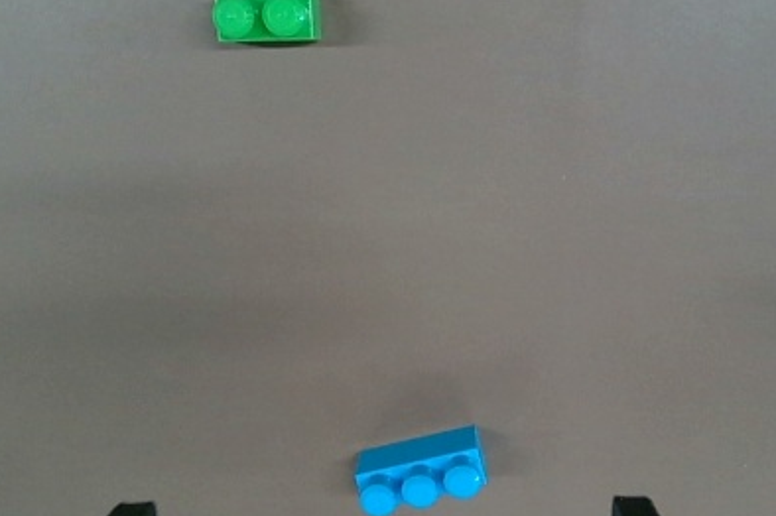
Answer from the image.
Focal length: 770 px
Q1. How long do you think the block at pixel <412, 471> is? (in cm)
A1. 9.6 cm

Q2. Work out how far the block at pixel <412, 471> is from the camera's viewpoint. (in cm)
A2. 56.3 cm

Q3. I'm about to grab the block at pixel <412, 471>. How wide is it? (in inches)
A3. 2.1 in

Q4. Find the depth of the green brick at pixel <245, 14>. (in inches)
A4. 19.0 in

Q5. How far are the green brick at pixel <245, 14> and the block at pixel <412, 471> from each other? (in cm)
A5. 34.2 cm

